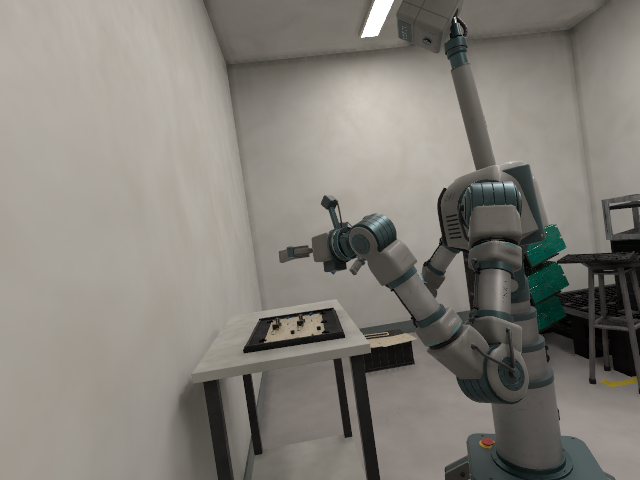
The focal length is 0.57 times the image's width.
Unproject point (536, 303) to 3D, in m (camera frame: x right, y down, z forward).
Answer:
(1.404, 0.412, 2.430)

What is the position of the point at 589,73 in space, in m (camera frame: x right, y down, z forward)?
(2.537, -1.567, 3.528)

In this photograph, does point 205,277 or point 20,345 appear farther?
point 205,277

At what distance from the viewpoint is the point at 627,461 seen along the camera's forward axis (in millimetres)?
1508

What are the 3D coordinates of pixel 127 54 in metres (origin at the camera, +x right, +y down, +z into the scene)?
(-0.475, -0.458, 0.924)

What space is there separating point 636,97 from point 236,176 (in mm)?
3358

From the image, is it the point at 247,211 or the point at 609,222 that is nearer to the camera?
the point at 609,222

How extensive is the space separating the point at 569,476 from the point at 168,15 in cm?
193.9

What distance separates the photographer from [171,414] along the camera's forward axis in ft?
2.856

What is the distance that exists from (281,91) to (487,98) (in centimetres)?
198.2

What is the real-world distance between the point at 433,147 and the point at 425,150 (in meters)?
0.084

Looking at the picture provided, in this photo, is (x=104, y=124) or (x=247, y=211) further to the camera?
(x=247, y=211)

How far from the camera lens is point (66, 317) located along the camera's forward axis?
530 millimetres

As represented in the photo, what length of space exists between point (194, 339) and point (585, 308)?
8.951ft

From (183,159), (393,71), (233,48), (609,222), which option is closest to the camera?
(183,159)

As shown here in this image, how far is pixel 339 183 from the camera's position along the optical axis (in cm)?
350.9

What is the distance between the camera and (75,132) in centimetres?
62.7

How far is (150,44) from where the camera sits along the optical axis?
44.58 inches

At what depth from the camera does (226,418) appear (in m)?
1.414

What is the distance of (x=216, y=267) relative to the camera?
1.638m

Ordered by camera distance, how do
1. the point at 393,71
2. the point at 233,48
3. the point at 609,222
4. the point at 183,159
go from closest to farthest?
the point at 183,159, the point at 609,222, the point at 233,48, the point at 393,71

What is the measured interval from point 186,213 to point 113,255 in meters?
0.583

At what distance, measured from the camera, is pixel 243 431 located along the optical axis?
1.711 metres
